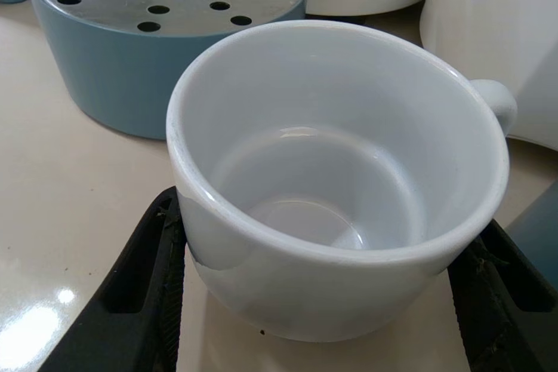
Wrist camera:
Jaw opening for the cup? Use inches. 2.6 inches
